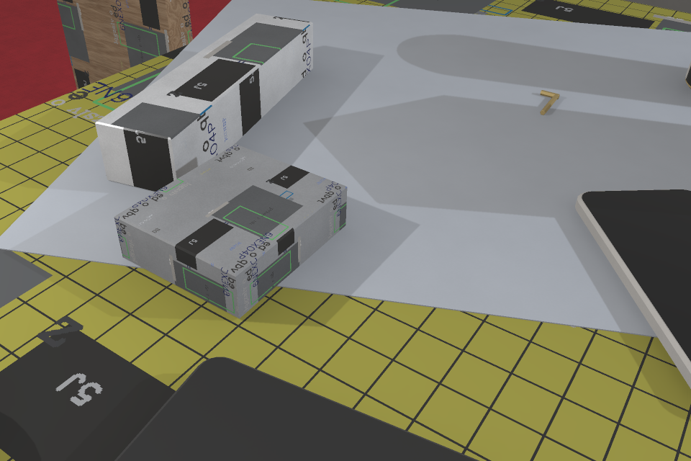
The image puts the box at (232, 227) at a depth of 293 mm.
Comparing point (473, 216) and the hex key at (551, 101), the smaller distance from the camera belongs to point (473, 216).
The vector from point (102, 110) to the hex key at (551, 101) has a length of 306 mm.
